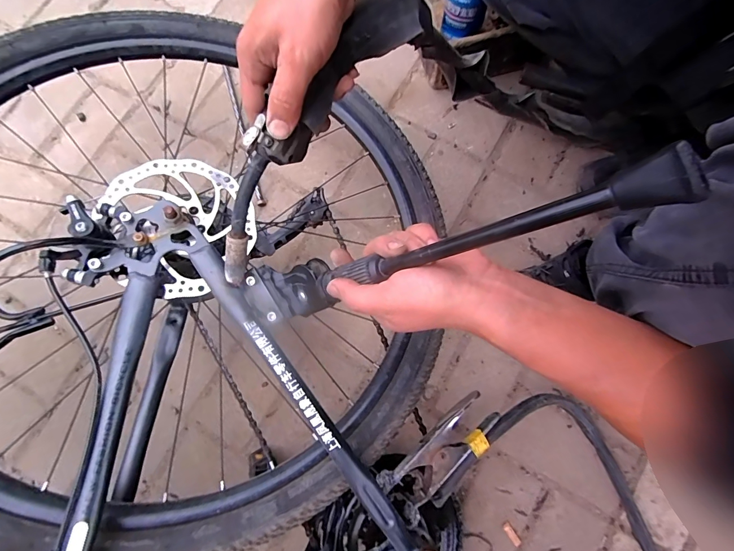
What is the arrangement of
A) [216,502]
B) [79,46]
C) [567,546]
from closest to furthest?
[216,502], [79,46], [567,546]

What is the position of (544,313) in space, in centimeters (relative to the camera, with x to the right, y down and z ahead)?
(12.1, 2.6, 24.9)

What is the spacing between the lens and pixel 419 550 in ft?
1.212

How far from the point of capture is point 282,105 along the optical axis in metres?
0.251

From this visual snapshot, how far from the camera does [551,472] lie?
1.692ft

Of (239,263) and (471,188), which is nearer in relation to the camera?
(239,263)

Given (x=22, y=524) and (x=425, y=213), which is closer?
(x=22, y=524)

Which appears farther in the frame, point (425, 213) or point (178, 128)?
point (178, 128)

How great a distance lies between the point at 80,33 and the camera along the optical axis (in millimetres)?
431

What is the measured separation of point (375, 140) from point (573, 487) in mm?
553

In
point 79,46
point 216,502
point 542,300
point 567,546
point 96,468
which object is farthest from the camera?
point 567,546

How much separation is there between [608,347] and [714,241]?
0.092m

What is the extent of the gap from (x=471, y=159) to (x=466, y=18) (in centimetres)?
20.0

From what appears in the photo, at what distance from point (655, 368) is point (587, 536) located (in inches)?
15.87

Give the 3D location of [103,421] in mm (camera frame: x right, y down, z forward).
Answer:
(-222, 123, 307)

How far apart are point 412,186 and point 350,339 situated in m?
0.244

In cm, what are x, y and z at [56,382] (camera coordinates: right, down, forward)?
(-47.7, 16.4, 56.1)

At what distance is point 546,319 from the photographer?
0.813 feet

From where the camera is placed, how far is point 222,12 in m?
0.688

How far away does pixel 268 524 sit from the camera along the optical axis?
34.8cm

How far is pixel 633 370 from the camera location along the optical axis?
0.242 m

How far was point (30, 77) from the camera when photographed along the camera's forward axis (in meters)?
0.417

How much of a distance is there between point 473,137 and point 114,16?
52.2 cm
